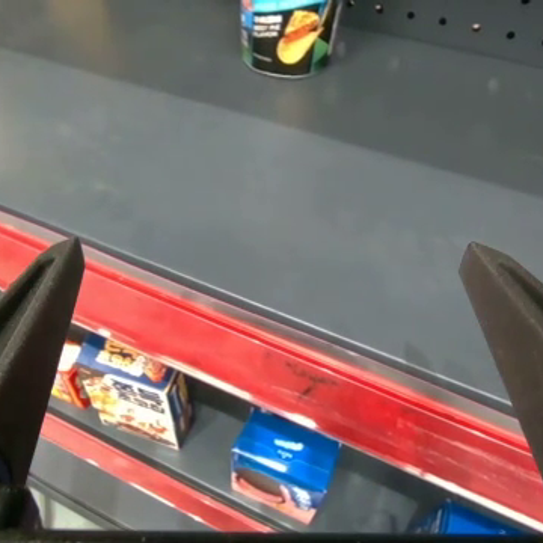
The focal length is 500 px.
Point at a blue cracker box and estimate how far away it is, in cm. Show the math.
Location: (284, 457)
Endpoints: (236, 443), (328, 485)
Span in the image = sqrt((328 - 236)**2 + (485 - 443)**2) = 101 px
Physical span ~ 9.6 cm
Depth = focal length * physical span / span in the image = 500 * 9.6 / 101 = 47.5 cm
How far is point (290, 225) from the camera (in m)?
0.272
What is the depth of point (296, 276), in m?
0.250
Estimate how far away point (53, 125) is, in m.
0.320
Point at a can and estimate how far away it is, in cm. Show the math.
Location: (288, 24)
Endpoints: (242, 39), (334, 39)
Span in the image = 334 - 242 = 92 px
Physical span ~ 6.4 cm
Depth = focal length * physical span / span in the image = 500 * 6.4 / 92 = 34.8 cm
